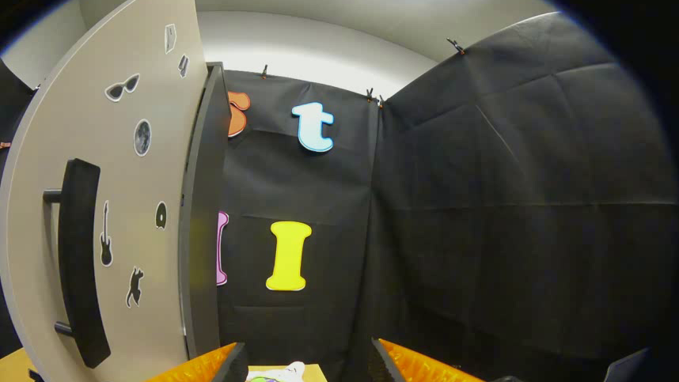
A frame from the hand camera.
(1) Am I right that pixel column 297, row 186 is closer to the camera than pixel column 119, row 151, or not? Write 1 for yes and 0 for no.
Solution: 0
(2) Camera-to-pixel column 100, row 217 range? Roughly is fine. Spell it out.
Solution: One hundred thirty-six millimetres
(3) Guess how far pixel column 159, row 270 is from the lens. Roughly is fine. Spell it out.
Solution: Two hundred fifty-six millimetres
(4) dist pixel column 100, row 217 to pixel column 233, row 184? Roughly is fine. Spell it out.
Solution: Seven hundred seventy-nine millimetres
(5) How far away from the viewer does pixel column 233, row 184 sit? Roughly is fine. Spell it out.
Solution: Eight hundred eighty-eight millimetres
